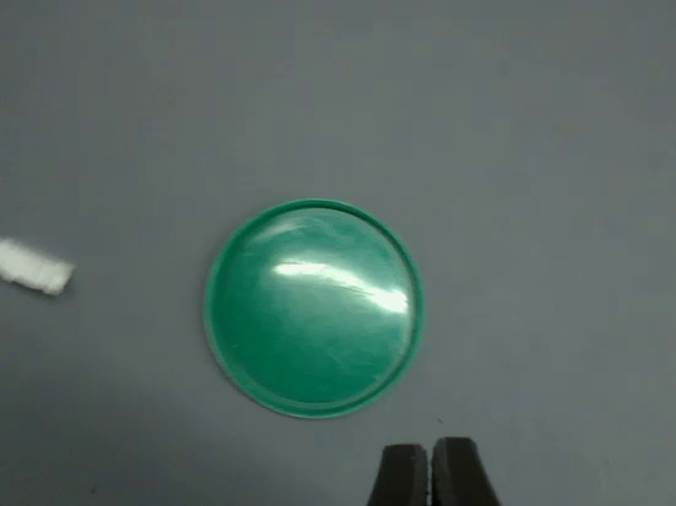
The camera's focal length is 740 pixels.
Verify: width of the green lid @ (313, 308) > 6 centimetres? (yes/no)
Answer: Yes.
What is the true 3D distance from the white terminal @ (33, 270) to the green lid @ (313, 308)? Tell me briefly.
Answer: Straight line: 10.7 centimetres.
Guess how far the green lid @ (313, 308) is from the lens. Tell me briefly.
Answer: 30.0 centimetres or so.
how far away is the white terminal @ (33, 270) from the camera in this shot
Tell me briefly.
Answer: About 28.8 centimetres.
